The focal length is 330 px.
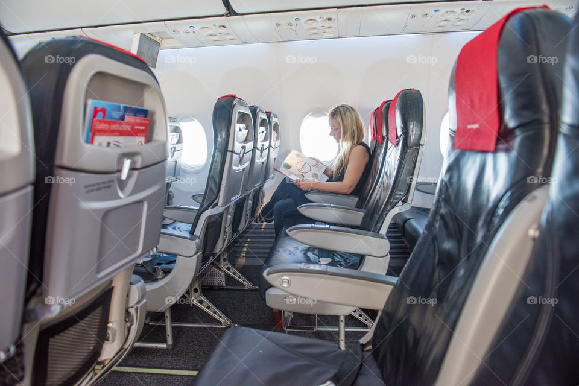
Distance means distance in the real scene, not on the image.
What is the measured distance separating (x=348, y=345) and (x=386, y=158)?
1563mm

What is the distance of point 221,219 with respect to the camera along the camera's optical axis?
2428 mm

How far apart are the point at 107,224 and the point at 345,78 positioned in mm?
4607

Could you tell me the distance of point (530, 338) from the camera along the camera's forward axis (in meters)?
0.59

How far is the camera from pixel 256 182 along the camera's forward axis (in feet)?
10.6

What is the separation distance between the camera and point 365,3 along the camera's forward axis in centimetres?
361

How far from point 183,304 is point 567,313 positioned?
2.89m

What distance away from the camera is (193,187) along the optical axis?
575 centimetres

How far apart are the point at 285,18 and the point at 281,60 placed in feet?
3.94

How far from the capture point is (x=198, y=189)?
226 inches

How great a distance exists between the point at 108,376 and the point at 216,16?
3.68m

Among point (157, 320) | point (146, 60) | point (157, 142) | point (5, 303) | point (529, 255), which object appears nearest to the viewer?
point (529, 255)

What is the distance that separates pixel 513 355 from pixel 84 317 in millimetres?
1108

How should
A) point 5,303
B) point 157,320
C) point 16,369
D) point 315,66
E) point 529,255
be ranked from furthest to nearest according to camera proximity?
point 315,66 → point 157,320 → point 16,369 → point 5,303 → point 529,255

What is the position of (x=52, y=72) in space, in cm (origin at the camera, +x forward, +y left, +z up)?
(70, 50, 25)

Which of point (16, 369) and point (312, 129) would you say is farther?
point (312, 129)

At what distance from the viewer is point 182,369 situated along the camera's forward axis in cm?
214

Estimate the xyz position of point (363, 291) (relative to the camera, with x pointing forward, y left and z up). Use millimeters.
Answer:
(1078, -239, -319)

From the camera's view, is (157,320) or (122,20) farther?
(122,20)

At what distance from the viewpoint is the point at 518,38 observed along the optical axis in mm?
573

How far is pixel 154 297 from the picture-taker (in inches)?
83.7

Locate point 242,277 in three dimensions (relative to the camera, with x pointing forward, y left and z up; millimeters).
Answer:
(3297, 462, -838)

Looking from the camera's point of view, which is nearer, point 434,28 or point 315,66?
point 434,28
